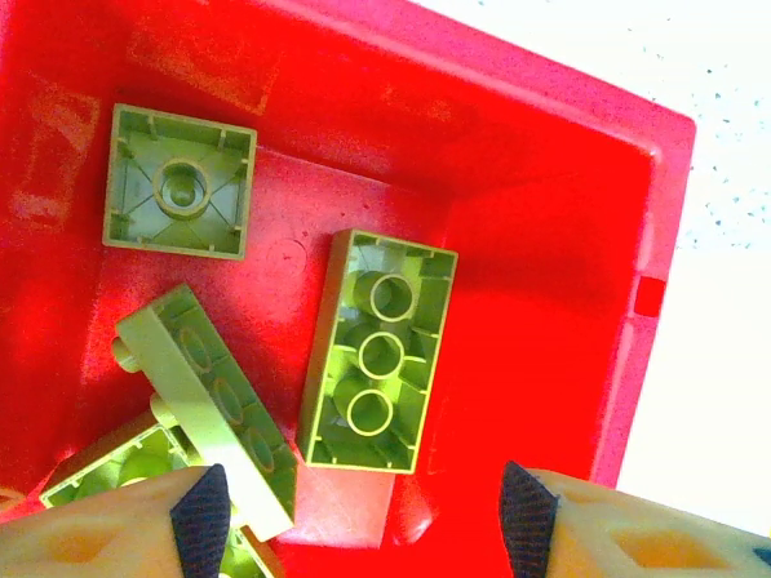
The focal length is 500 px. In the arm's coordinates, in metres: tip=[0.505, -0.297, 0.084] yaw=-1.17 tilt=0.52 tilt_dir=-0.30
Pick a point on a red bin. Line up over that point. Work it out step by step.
Red bin: pixel (617, 258)
Spot straight below the gripper: (303, 414)
Gap right in the picture: about 0.049 m
Gap up in the picture: about 0.043 m
Picture right, in the arm's axes = (cos(yaw), sin(yaw)) = (cos(-1.17), sin(-1.17)) = (0.390, -0.921)
Picture up, in the arm's axes = (-sin(yaw), cos(yaw)) = (0.921, 0.390)
Move = gap right * picture right + gap up * picture up = 0.049 * (0.390, -0.921) + 0.043 * (0.921, 0.390) = (0.059, -0.028) m
New position = tip + move = (0.505, -0.297) + (0.059, -0.028) = (0.564, -0.325) m
Length of the move = sqrt(0.059^2 + (-0.028)^2) = 0.065 m
Lined up to begin with (within 0.02 m)? 0.065 >= 0.02, so no
